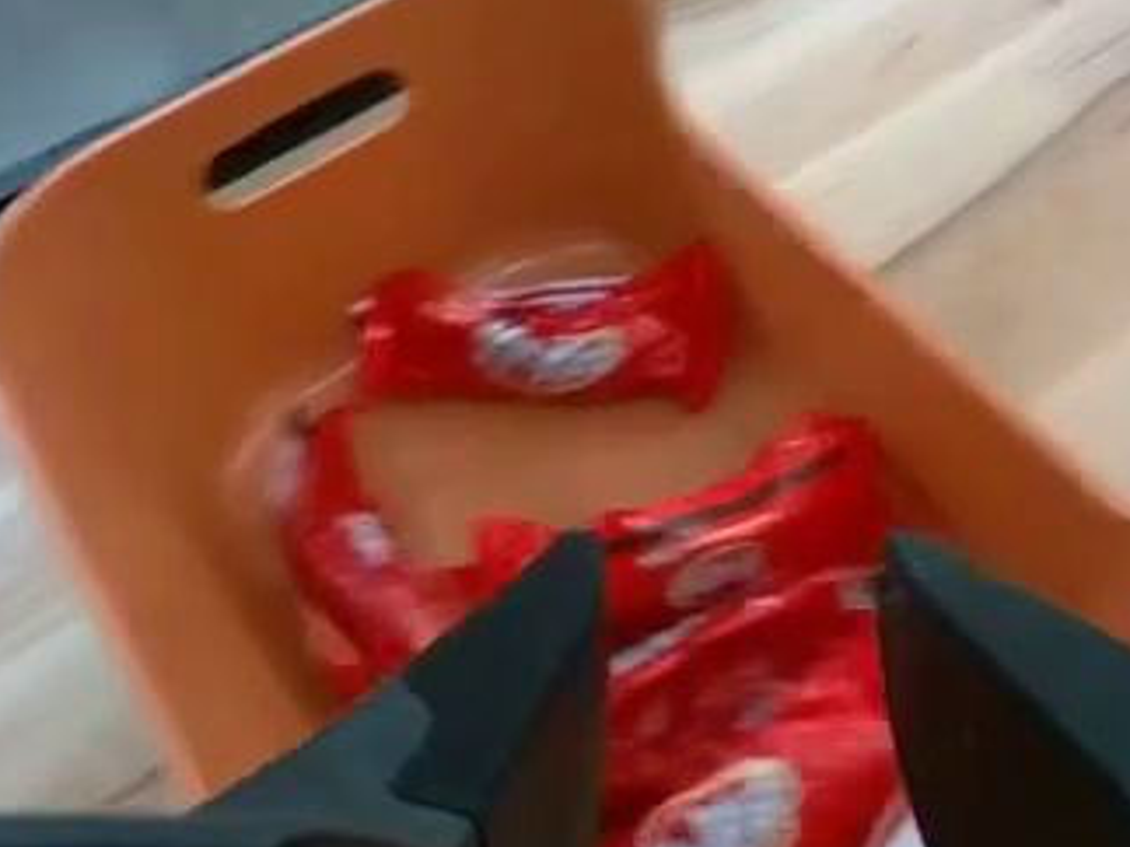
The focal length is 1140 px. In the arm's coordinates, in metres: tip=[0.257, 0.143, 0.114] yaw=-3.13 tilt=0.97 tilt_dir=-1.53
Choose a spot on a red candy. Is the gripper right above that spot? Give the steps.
Red candy: at (589, 337)
Spot straight below the gripper: (733, 827)
Offset right in the picture ≈ -0.026 m
Offset up in the picture ≈ 0.103 m
Picture right, in the arm's axes = (cos(yaw), sin(yaw)) = (cos(-3.13), sin(-3.13)) = (-1.000, -0.012)
Picture up, in the arm's axes = (-sin(yaw), cos(yaw)) = (0.012, -1.000)
Move = offset right · picture right + offset up · picture up = -0.026 · (-1.000, -0.012) + 0.103 · (0.012, -1.000) = (0.027, -0.103) m
Goal = tip + move = (0.257, 0.143) + (0.027, -0.103) = (0.284, 0.040) m
Length of the move = √(0.027² + (-0.103)²) = 0.106 m
Lined up (within 0.02 m)? 0.106 ≥ 0.02, so no
